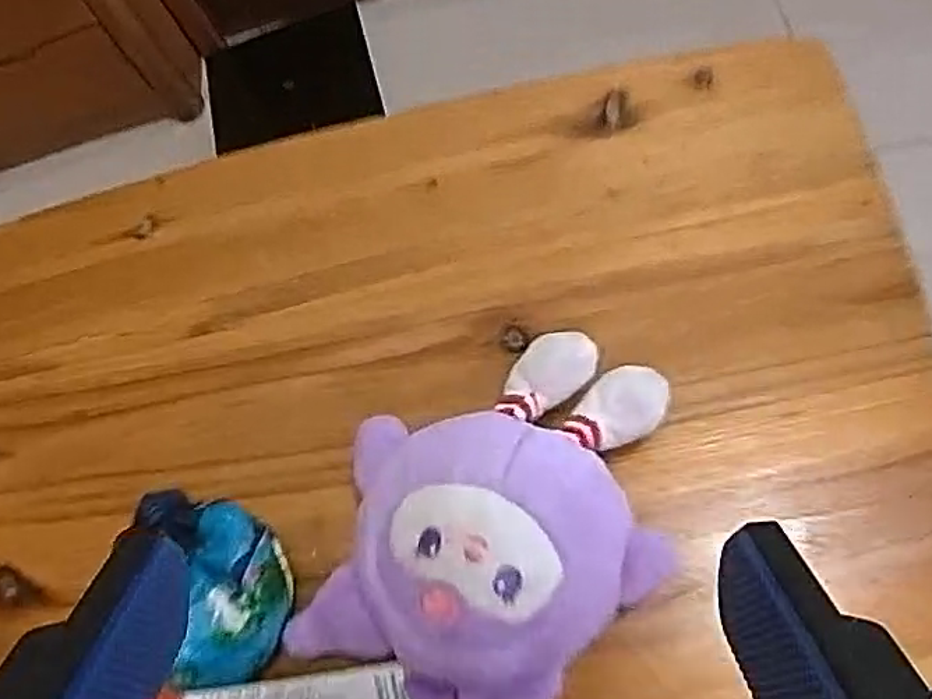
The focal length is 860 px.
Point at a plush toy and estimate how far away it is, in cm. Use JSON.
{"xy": [495, 536], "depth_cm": 25.5}
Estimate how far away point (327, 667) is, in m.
0.300
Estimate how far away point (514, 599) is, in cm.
25.1
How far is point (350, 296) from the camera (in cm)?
36.6
